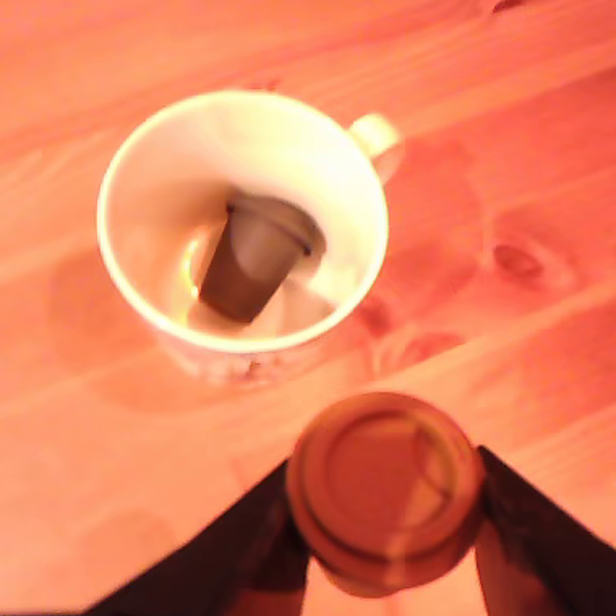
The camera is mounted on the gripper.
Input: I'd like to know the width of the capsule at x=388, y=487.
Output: 2.8 cm
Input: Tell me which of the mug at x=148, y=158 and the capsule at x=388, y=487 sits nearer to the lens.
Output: The capsule
